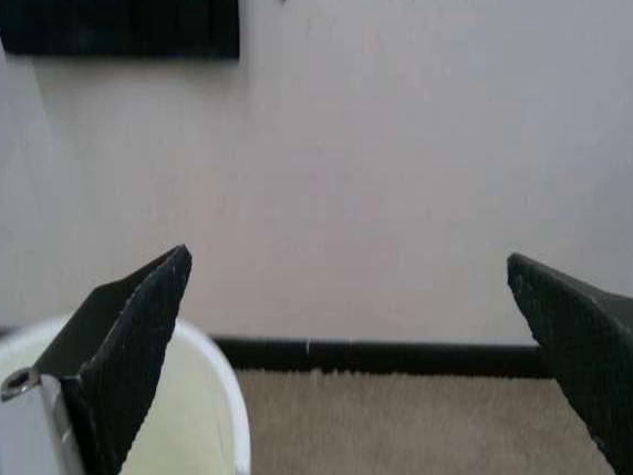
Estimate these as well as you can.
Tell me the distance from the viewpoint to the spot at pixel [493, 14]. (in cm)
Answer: That's 46.4 cm.
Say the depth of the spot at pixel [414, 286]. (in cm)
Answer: Roughly 59.5 cm from the viewpoint.
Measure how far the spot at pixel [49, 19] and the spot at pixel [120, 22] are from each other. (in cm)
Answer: That's roughly 8.6 cm.
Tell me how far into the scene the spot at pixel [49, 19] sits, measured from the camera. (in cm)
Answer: The camera is 43.8 cm from the spot at pixel [49, 19].
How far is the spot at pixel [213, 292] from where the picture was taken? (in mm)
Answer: Around 602 mm.
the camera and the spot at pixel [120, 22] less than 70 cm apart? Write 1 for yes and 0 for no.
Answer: 1
